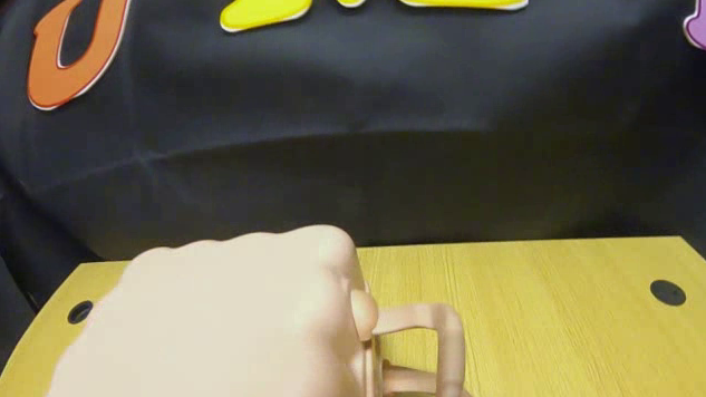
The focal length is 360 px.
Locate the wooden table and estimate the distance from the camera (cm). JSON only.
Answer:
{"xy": [622, 387], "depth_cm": 19.5}

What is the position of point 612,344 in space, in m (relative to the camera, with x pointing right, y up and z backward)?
(0.245, -0.151, -0.242)

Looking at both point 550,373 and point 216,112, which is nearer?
point 550,373

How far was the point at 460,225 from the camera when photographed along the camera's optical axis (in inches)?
16.76

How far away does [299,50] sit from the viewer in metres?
0.36

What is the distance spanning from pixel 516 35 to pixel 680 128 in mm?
263

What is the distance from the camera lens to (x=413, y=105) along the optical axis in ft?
1.20

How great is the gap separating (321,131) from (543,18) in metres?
0.28

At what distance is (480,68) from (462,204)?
186mm

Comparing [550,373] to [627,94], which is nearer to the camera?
[550,373]

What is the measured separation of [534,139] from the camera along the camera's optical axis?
1.190ft

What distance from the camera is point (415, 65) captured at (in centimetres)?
34.8

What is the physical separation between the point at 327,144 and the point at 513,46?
0.24 metres

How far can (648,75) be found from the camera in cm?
29.5

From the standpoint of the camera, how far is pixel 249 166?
0.42 meters

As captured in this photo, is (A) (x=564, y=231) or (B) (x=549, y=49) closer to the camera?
(B) (x=549, y=49)

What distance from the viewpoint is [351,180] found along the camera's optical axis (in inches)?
16.39

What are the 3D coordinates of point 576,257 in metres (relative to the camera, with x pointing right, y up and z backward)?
(0.277, -0.075, -0.372)
